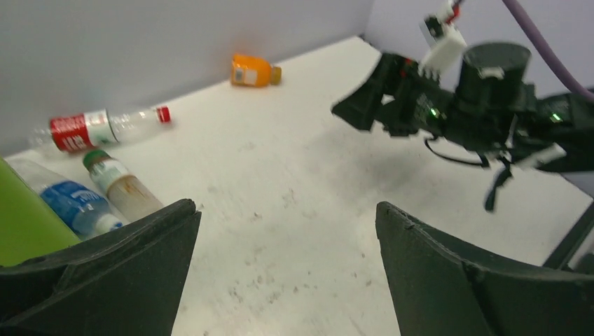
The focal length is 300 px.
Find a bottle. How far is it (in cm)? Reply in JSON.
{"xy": [134, 201], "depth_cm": 45.9}
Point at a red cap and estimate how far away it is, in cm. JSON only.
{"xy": [164, 115], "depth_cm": 58.3}
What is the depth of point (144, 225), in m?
0.10
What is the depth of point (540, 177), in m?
0.64
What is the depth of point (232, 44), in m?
0.68
